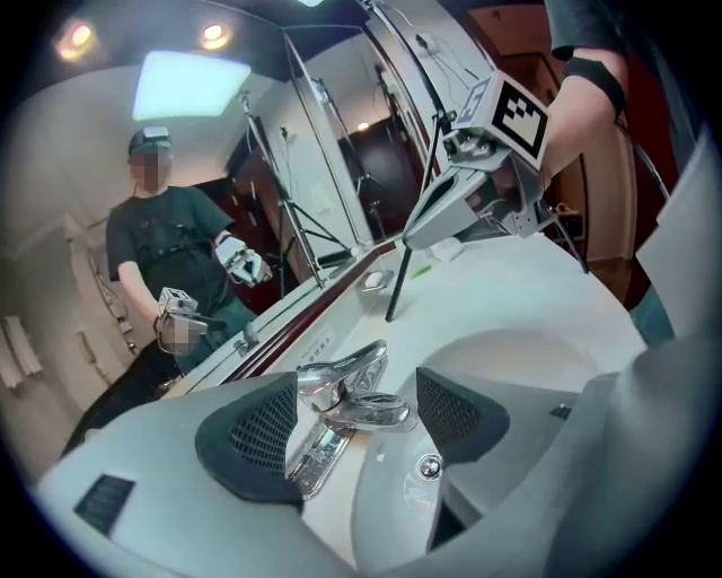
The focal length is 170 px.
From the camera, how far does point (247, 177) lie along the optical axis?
1268mm

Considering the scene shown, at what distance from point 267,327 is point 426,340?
0.593 meters

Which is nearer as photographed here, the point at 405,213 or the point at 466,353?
the point at 466,353

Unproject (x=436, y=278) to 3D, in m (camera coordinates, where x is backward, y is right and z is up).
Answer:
(-0.505, 0.241, 0.025)

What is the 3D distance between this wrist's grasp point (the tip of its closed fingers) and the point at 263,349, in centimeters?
19.9

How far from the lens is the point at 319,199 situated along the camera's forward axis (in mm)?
889

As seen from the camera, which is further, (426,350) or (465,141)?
(426,350)

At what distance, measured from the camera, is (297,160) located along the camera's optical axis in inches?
32.38

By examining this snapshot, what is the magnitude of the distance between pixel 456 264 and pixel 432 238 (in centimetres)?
45.4

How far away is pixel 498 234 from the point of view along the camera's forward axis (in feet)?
1.923

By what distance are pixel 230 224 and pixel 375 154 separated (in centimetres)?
77.0

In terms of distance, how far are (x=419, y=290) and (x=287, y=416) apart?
18.27 inches

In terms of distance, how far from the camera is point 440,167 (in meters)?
0.564

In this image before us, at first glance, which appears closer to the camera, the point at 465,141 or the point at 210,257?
the point at 465,141

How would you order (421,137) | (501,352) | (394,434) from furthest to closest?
1. (421,137)
2. (501,352)
3. (394,434)

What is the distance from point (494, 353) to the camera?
222 mm

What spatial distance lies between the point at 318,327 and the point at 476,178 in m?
0.325

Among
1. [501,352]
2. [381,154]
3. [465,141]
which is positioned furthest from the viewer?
[381,154]

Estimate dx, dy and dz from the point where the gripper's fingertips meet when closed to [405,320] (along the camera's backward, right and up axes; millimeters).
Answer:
(-275, 101, -26)

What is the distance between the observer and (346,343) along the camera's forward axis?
1.239 ft

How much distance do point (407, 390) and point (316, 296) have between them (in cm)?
23.8

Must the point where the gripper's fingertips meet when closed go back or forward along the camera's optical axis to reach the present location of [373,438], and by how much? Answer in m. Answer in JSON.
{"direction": "forward", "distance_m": 0.071}

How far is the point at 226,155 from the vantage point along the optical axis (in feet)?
3.476

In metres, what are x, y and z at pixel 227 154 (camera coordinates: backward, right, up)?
(-1.055, -1.175, 1.183)

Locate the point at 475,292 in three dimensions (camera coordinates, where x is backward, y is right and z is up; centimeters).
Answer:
(-37.3, 28.8, -1.6)

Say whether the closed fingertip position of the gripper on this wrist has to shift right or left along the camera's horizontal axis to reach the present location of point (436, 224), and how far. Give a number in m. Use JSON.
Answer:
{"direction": "right", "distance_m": 0.067}

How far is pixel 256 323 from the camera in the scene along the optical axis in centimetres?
71.0
